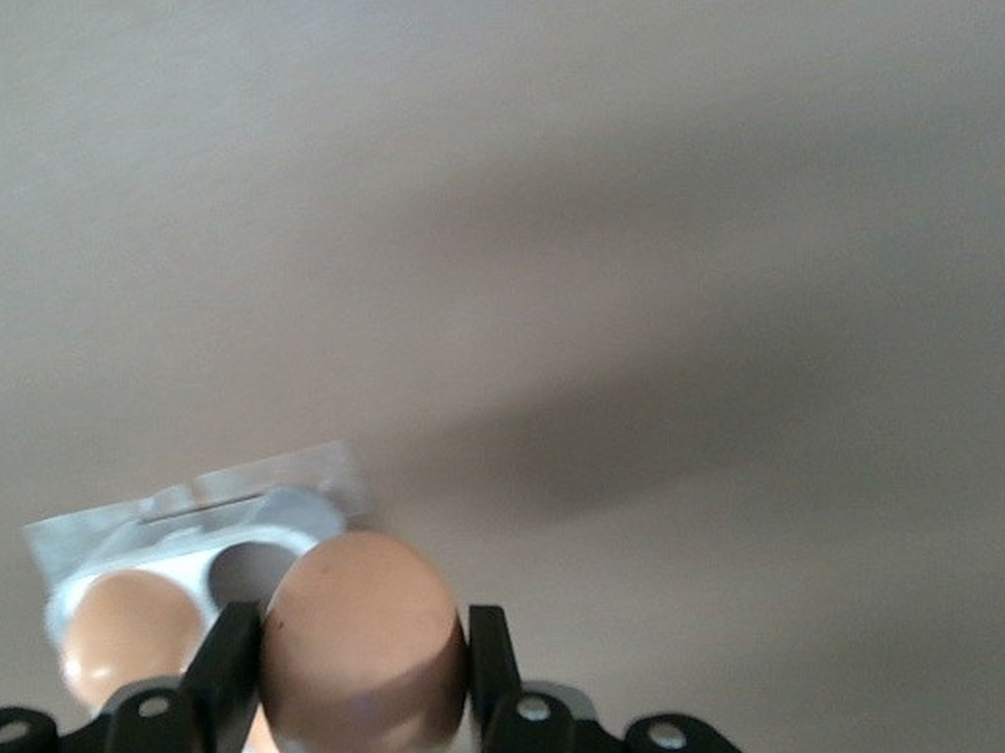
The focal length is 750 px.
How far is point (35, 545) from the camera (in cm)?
28.4
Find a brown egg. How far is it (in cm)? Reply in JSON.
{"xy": [134, 626], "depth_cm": 23.2}
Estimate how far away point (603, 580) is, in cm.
27.8
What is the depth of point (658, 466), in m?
0.26
